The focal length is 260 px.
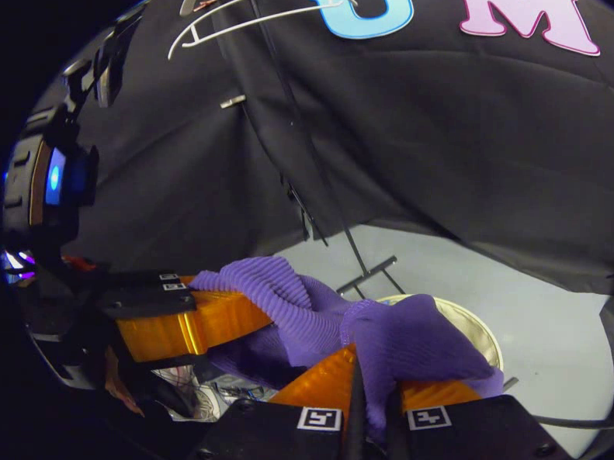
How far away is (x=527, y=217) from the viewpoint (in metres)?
0.517

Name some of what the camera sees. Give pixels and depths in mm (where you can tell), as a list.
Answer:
- grey floor (555, 333): 442 mm
- hamper (473, 326): 401 mm
- purple garment (306, 316)

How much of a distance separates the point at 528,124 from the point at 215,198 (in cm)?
121.1

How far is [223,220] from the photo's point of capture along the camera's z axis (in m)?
1.204

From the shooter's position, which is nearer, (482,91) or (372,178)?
(482,91)

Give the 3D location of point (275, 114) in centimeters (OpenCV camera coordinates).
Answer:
(-15.4, -51.7, 89.9)

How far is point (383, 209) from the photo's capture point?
0.985 m

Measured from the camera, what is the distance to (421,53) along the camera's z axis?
0.398 meters

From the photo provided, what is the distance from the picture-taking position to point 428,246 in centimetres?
94.5

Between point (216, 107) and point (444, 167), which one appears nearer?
point (444, 167)

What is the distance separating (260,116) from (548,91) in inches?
37.97

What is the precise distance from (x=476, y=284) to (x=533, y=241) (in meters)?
0.289

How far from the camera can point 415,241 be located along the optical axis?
989mm

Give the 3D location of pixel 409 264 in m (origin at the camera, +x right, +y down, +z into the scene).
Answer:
(0.413, 0.161, 0.943)

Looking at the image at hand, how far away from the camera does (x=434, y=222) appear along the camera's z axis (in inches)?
34.72

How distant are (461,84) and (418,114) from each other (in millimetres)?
160

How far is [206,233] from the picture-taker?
3.966ft

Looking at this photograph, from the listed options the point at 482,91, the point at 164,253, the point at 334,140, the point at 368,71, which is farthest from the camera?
the point at 164,253
